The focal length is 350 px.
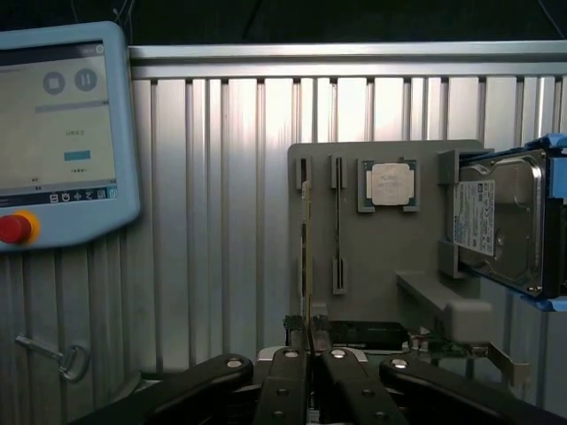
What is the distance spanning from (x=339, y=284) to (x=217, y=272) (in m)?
0.14

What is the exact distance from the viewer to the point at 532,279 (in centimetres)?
23.8

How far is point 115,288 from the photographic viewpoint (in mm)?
400

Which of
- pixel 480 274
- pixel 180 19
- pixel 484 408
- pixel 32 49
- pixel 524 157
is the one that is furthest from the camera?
pixel 180 19

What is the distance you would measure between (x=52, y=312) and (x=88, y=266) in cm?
7.1

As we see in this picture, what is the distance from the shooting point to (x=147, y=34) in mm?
1203

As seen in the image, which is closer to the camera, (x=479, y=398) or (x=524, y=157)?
(x=479, y=398)

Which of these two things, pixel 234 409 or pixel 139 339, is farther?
pixel 139 339

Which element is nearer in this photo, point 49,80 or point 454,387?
point 454,387

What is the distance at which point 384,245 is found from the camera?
375 millimetres

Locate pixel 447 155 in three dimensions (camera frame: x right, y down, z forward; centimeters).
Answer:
(16.5, -6.1, 34.5)

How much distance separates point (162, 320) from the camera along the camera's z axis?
0.40 meters

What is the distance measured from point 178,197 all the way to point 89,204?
89mm

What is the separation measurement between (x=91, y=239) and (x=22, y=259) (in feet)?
0.37

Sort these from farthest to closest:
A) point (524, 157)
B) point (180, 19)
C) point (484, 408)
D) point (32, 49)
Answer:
1. point (180, 19)
2. point (32, 49)
3. point (524, 157)
4. point (484, 408)

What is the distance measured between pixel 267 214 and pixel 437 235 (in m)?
0.18

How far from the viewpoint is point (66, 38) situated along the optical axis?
0.35m

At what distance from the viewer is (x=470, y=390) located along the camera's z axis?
0.09 metres

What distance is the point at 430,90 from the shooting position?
1.221 ft

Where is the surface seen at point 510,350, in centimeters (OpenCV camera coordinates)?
(25.6, 15.0, 38.7)

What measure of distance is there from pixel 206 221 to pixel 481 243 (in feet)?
0.89

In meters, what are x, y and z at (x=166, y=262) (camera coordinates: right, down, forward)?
(-0.132, 0.052, 0.395)

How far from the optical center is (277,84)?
0.38 m
